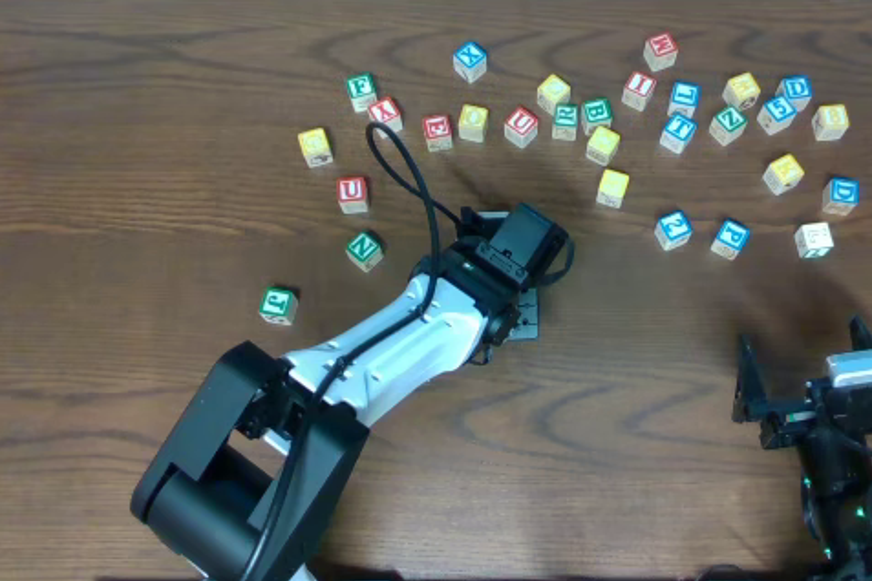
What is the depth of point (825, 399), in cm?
69.7
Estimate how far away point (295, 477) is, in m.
0.45
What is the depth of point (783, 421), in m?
0.69
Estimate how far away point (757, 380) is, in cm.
71.6
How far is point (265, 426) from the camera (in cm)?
49.4
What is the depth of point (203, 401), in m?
0.46
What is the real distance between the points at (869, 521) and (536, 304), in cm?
35.3
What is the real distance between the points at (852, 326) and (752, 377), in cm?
11.3
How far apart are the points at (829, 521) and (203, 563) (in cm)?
48.0
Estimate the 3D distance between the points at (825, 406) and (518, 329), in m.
0.29
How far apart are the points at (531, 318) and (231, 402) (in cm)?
40.2
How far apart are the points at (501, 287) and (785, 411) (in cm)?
26.2
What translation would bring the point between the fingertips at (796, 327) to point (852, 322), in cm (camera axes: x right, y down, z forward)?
4.7, -0.6, -1.2
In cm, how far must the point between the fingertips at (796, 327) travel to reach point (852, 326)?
4.9
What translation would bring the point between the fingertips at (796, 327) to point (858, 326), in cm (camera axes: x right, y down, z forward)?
4.9, -0.3, -1.8
